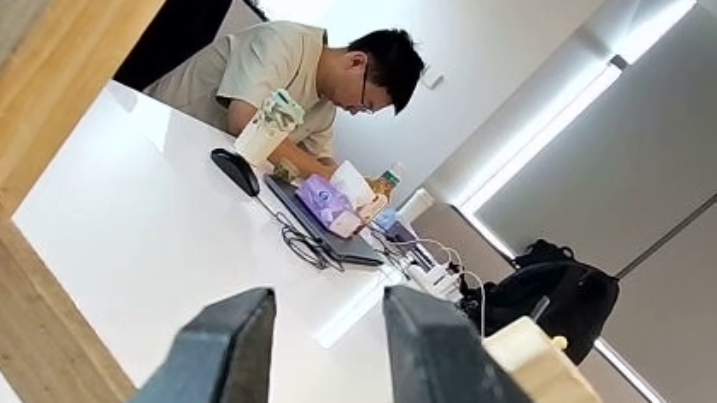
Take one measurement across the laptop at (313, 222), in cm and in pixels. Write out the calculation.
Physical size ≈ 27.2 cm
Edges: (268, 188), (370, 265)
Apparent size = √((370 - 268)² + (265 - 188)²) = 128 px
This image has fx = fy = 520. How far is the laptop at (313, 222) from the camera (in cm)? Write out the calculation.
Distance from the camera = focal length × physical size / apparent size = 520 × 27.2 / 128 = 110.5 cm
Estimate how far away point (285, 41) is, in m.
1.217
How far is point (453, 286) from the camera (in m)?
1.419
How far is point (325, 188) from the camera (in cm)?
103.9
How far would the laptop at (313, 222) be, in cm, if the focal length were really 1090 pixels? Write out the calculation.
Distance from the camera = focal length × physical size / apparent size = 1090 × 27.2 / 128 = 231.6 cm
